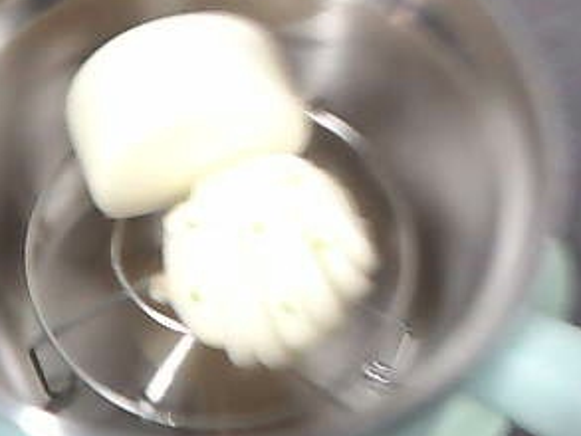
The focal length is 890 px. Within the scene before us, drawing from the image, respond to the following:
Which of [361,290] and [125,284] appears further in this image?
[125,284]

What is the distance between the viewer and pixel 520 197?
0.21m

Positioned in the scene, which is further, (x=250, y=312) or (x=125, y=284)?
(x=125, y=284)

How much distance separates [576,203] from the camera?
373 millimetres

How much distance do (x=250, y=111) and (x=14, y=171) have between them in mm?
68

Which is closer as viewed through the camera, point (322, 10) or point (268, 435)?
point (268, 435)

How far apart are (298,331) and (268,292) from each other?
0.038 feet

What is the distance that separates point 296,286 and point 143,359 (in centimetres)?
4.8

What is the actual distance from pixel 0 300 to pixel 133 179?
47 mm

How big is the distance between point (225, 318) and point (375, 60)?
8.2cm

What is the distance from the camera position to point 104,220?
25.1 cm

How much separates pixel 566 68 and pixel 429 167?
0.644ft

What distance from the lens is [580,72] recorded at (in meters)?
0.41

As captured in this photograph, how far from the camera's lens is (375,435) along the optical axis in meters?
0.18

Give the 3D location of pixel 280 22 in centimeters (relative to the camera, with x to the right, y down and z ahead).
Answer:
(-0.3, -5.4, 25.3)

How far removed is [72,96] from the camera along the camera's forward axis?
0.785 ft

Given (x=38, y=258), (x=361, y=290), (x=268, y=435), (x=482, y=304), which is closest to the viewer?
(x=268, y=435)

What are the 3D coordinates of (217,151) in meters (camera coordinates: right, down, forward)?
(-0.019, -0.017, 0.234)

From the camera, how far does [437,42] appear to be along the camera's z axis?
0.761ft

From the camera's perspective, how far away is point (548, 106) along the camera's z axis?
21.0 centimetres

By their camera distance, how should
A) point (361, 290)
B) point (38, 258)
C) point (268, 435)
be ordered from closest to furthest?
point (268, 435)
point (361, 290)
point (38, 258)

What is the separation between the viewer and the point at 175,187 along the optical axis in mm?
238

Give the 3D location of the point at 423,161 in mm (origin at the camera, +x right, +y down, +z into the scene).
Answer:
(34, -15, 241)
